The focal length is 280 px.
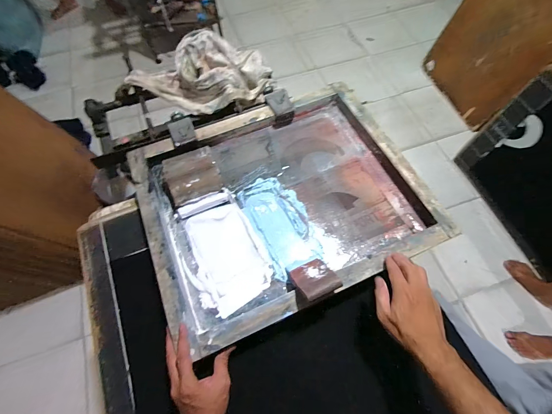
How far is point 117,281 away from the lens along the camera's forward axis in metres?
0.555

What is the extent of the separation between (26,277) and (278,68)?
1892 millimetres

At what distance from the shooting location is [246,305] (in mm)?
516

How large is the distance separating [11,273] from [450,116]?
2.326 metres

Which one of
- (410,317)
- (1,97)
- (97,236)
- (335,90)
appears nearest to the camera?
(410,317)

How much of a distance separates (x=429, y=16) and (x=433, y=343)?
2.347 meters

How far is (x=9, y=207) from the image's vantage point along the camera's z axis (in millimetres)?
1096

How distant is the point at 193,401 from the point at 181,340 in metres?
0.087

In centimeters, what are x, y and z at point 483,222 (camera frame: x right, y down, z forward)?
(106.0, 8.0, 143.4)

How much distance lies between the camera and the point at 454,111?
164.8 cm

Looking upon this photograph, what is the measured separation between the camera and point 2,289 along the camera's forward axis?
1205mm

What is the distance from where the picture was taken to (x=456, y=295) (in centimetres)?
124.0

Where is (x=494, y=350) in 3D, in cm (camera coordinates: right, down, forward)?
(67.8, 44.7, 87.0)

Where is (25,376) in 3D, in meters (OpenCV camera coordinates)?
(-1.071, 0.728, 1.201)

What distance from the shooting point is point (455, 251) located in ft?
4.371

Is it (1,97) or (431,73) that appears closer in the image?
(1,97)

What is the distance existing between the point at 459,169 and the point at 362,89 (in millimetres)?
813

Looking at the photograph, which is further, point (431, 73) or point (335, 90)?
point (431, 73)

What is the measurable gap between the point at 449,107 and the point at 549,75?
571mm

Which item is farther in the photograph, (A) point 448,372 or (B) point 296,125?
(B) point 296,125

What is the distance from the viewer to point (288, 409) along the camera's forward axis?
51.4 centimetres

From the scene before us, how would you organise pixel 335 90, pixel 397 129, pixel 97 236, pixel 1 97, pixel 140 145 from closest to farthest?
pixel 97 236 → pixel 140 145 → pixel 335 90 → pixel 1 97 → pixel 397 129

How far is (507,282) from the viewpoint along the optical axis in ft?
4.189
